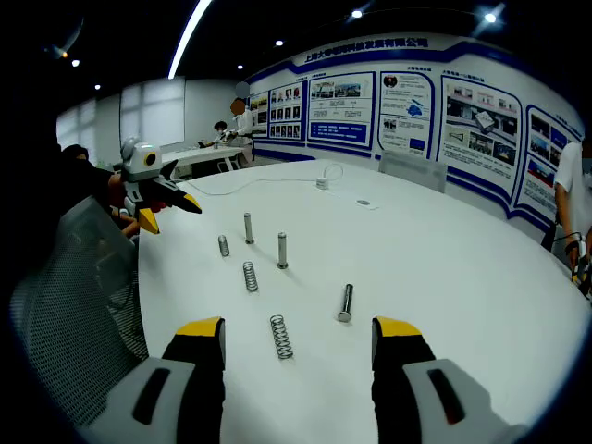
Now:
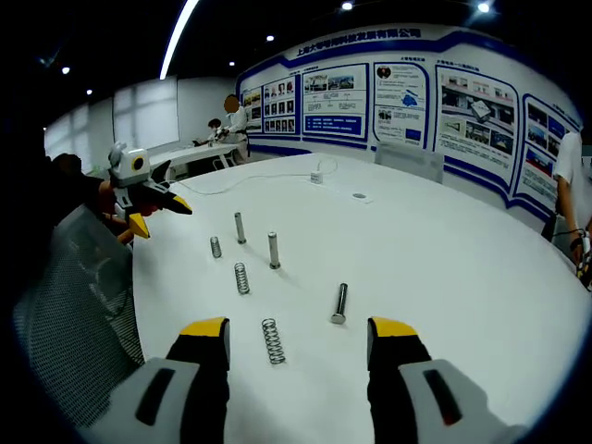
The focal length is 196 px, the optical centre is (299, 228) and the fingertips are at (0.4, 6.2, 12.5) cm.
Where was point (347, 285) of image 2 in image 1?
[352, 286]
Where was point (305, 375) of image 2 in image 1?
[311, 371]
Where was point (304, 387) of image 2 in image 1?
[311, 382]
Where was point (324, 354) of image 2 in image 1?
[330, 351]
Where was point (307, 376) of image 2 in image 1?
[313, 372]
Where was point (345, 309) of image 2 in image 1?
[351, 308]
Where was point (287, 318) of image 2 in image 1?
[293, 315]
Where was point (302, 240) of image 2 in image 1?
[308, 243]
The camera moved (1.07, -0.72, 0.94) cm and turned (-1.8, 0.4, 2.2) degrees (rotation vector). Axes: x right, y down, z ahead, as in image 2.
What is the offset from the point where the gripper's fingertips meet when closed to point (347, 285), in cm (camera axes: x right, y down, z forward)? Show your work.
Match in image 1: (352, 286)
Lens distortion: small
Corrected for the turn = (352, 286) rotated by (1.8, -0.4, -2.2) degrees = (352, 277)
Disparity in y = 277 - 285 = -8 px, too small to triangulate
Estimated depth ≈ 24.6 cm
Right of the camera ≈ 6.3 cm
Down from the camera ≈ 7.6 cm
Offset = (right, down, depth) - fingertips = (6.3, 7.6, 24.6) - (0.4, 6.2, 12.5) = (5.9, 1.4, 12.1) cm
Between the fingers? no
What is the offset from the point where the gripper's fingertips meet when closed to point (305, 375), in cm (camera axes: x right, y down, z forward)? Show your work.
Match in image 1: (311, 371)
Lens distortion: too large to triangulate
Estimated depth ≈ 15.1 cm
Right of the camera ≈ 0.6 cm
Down from the camera ≈ 14.3 cm
Offset = (right, down, depth) - fingertips = (0.6, 14.3, 15.1) - (0.4, 6.2, 12.5) = (0.2, 8.1, 2.6) cm
Between the fingers? no
